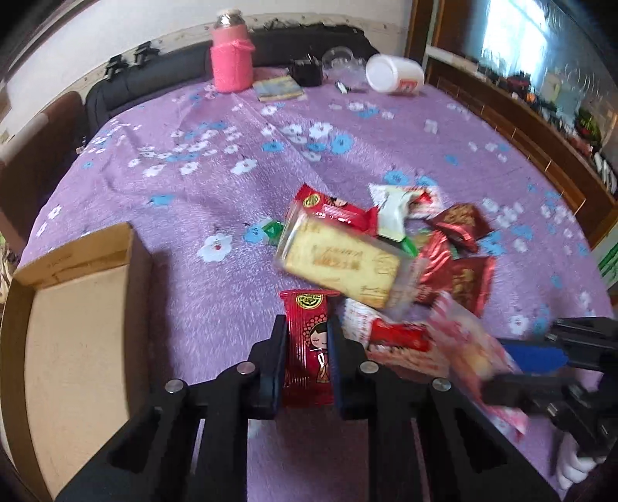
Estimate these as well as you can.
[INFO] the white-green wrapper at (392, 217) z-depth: 16 centimeters
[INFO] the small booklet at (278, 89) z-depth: 34 centimeters
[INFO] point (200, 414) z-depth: 6 centimeters
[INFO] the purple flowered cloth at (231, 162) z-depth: 22 centimeters
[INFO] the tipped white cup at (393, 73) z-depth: 32 centimeters
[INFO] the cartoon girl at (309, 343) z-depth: 11 centimeters
